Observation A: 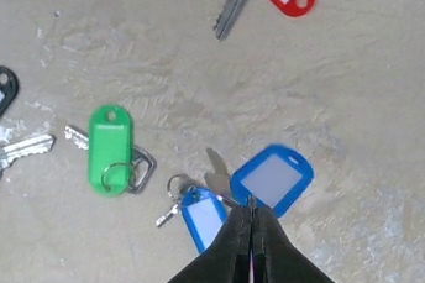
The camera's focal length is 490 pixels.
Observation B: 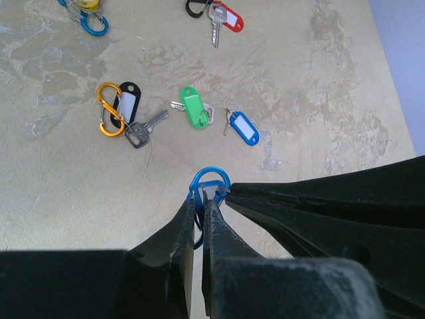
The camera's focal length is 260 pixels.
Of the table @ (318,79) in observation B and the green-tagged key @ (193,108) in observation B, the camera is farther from the table.
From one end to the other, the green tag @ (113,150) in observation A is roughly 4.9 cm.
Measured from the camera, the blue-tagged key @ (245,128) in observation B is 31.6 cm away.
